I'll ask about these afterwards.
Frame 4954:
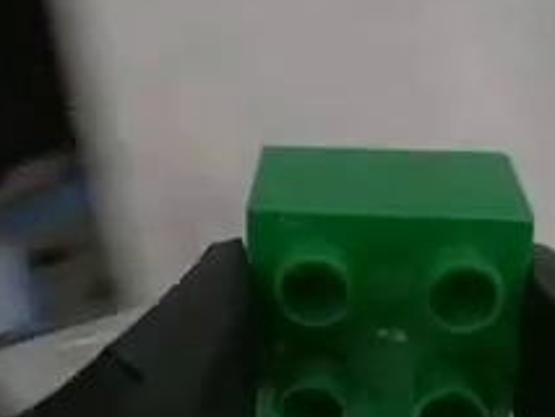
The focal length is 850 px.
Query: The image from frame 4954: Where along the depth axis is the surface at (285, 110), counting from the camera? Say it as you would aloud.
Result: twenty-five centimetres
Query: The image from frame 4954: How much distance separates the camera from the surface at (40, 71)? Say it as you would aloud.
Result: thirty-six centimetres
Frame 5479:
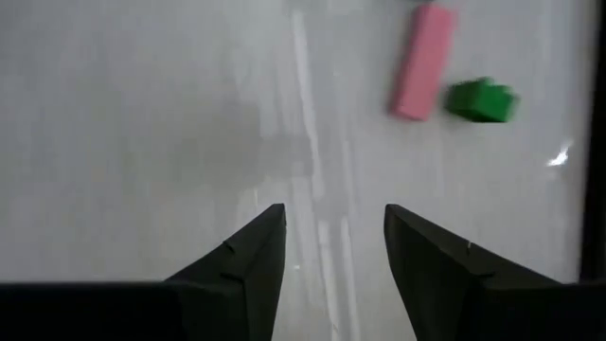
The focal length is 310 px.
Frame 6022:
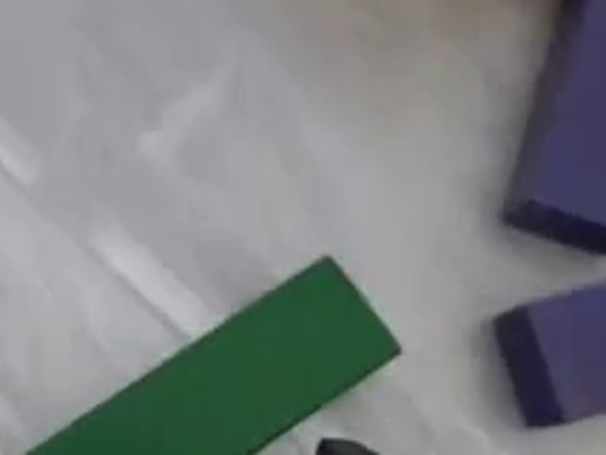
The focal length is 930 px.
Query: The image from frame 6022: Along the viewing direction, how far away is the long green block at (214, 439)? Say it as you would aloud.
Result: eighteen centimetres
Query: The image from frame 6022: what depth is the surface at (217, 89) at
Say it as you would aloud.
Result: twenty-two centimetres
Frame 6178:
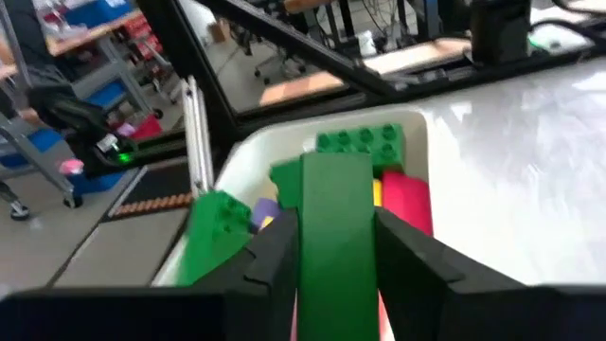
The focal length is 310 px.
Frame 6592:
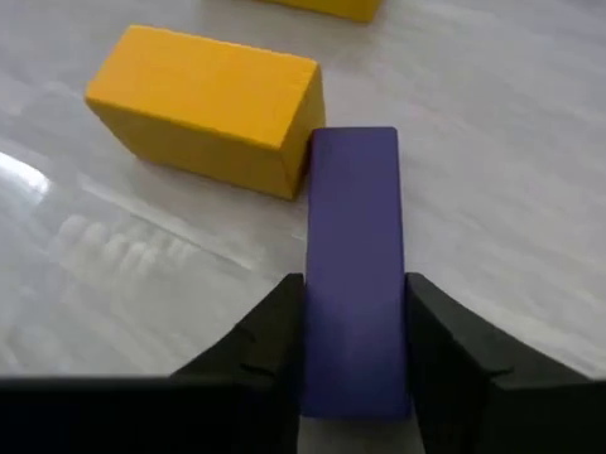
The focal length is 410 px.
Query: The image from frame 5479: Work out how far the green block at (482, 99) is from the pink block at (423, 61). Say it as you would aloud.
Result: five centimetres
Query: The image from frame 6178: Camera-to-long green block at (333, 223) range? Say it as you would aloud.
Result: ten centimetres
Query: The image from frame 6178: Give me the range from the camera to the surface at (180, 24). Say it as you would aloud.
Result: thirty-five centimetres
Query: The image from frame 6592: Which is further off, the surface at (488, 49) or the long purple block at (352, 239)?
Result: the surface at (488, 49)
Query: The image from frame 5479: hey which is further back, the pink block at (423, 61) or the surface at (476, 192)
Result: the surface at (476, 192)
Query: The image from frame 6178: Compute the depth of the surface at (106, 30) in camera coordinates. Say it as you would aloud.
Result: two hundred forty-three centimetres
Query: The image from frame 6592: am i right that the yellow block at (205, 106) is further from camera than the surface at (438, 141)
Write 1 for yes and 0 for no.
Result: 0
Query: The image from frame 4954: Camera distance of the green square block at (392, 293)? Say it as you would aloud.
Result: ten centimetres
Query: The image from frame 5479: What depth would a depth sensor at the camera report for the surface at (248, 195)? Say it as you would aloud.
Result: twenty-one centimetres
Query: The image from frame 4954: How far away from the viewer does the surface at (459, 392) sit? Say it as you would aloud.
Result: ten centimetres
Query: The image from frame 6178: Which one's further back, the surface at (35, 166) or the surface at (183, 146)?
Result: the surface at (35, 166)
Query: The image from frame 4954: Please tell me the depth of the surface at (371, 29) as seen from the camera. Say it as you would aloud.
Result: twenty-one centimetres
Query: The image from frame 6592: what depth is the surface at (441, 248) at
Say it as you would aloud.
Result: eleven centimetres
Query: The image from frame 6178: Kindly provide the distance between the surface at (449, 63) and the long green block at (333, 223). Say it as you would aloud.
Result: thirty-eight centimetres
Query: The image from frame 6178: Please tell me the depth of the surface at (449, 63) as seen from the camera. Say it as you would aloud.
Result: thirty-nine centimetres
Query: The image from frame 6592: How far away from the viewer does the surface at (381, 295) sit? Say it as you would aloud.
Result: nine centimetres
